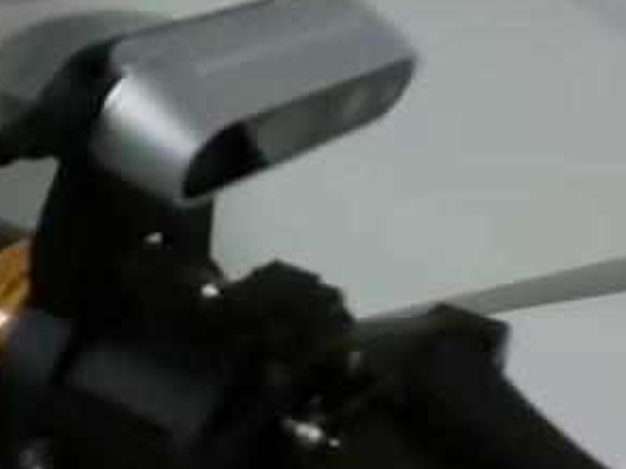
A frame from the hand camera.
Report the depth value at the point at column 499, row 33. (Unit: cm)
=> approximately 99.1 cm
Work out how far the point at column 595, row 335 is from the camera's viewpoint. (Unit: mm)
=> approximately 704 mm
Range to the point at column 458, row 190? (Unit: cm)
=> approximately 81.4 cm
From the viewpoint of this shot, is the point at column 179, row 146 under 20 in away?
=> yes
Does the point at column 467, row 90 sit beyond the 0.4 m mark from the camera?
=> yes
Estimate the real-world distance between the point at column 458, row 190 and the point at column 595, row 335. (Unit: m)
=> approximately 0.149 m
